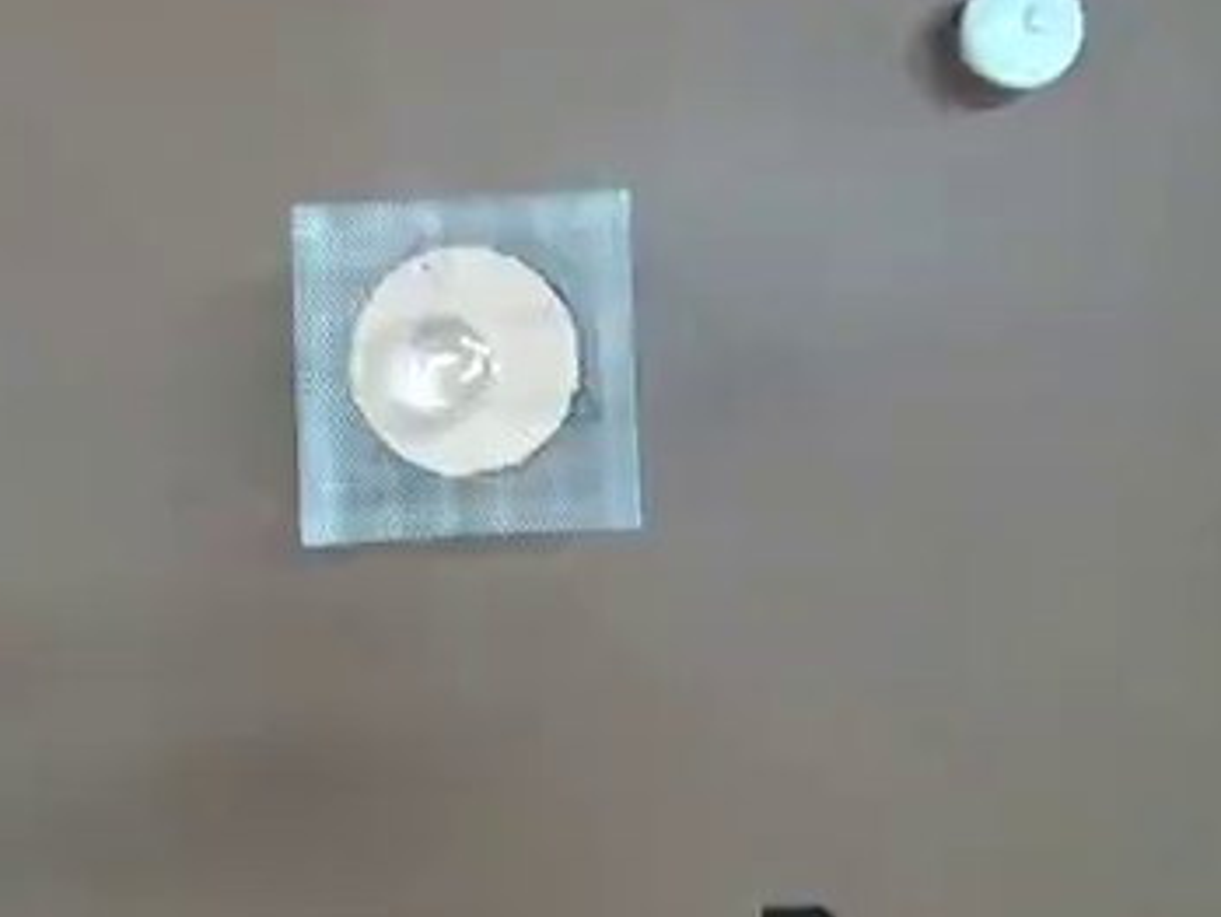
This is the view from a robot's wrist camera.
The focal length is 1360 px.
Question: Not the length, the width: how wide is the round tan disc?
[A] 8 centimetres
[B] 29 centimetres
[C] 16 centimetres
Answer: A

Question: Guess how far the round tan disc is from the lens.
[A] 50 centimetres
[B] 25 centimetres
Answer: A

